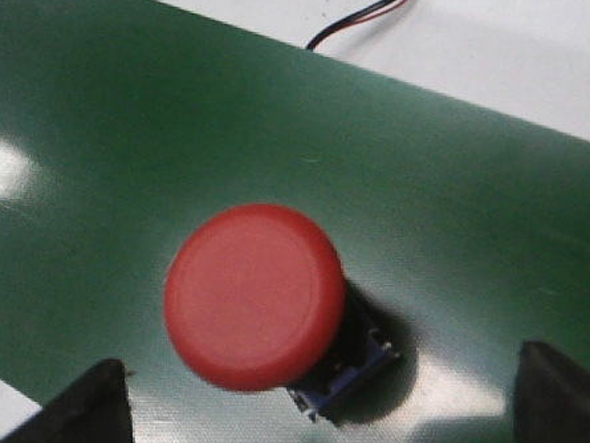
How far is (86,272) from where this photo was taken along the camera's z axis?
0.737ft

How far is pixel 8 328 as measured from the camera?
225 millimetres

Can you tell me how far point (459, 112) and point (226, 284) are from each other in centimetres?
11.8

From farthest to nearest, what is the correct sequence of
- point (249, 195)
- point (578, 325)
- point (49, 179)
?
1. point (49, 179)
2. point (249, 195)
3. point (578, 325)

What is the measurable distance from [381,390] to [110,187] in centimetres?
11.7

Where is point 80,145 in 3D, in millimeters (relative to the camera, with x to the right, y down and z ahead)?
(-78, -28, 242)

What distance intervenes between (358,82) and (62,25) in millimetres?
124

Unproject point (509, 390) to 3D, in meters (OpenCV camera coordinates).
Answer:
(0.059, 0.047, 0.180)

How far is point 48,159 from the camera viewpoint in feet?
0.800

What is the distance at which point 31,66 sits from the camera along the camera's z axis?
0.261m

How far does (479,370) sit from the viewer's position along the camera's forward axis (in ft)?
0.602

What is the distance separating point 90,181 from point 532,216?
15.0 centimetres

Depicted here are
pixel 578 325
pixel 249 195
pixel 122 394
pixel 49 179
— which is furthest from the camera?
pixel 49 179

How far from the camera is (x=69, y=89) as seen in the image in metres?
0.252

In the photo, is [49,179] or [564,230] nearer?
[564,230]

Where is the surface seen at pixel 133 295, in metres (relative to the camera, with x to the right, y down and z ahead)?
(-0.053, 0.024, 0.217)

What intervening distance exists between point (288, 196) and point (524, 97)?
5.08 inches

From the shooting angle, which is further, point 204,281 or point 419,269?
point 419,269

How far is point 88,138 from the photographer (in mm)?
242

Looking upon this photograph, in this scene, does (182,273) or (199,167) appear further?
(199,167)

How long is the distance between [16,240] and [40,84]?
0.063 meters

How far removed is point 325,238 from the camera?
126 mm

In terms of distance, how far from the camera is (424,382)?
0.186m
